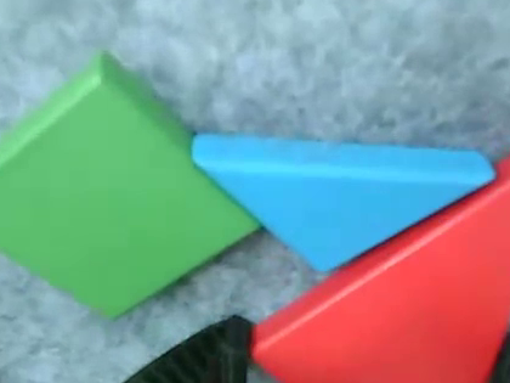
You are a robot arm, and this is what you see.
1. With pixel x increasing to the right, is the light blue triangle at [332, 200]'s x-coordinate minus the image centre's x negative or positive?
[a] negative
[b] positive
[b] positive
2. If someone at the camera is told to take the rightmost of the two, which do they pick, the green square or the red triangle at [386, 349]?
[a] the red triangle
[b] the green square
[a] the red triangle
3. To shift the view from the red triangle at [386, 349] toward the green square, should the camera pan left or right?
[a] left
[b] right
[a] left
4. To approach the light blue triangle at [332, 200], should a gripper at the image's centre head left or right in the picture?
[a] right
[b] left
[a] right
